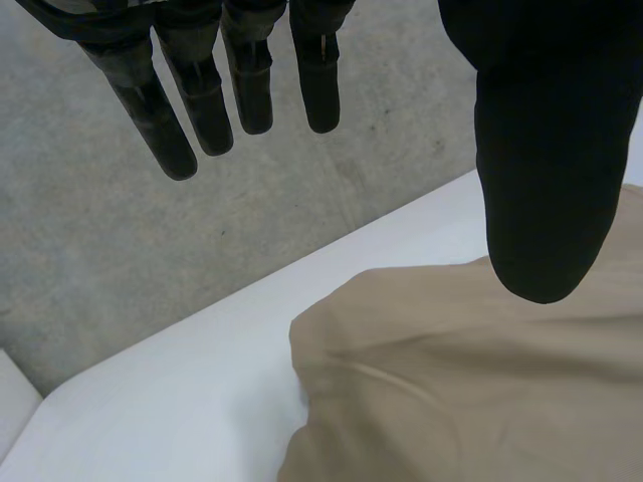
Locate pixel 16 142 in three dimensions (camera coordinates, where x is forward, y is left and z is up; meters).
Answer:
(0.531, 0.416, 0.139)

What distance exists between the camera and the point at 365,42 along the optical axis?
65.0 cm

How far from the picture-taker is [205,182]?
0.617 m

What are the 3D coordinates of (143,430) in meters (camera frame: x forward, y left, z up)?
(0.429, 0.196, -0.204)

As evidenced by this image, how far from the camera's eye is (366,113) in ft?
2.211

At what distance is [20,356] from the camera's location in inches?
22.99

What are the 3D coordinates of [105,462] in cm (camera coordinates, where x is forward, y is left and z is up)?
(40.2, 22.3, -22.5)

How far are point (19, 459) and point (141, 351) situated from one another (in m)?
0.179

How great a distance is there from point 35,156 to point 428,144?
621 millimetres

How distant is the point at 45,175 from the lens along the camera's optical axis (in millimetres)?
549

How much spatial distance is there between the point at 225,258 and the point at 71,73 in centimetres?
33.7

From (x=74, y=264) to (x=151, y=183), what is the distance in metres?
0.165

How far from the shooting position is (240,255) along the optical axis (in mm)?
656

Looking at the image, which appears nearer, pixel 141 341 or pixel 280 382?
pixel 280 382

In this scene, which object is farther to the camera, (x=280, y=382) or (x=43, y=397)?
(x=43, y=397)

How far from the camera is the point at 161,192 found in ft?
1.968

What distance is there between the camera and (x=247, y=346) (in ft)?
1.650

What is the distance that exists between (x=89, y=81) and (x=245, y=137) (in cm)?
22.4

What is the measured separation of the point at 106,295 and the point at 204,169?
247mm

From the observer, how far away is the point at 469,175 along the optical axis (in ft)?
2.426
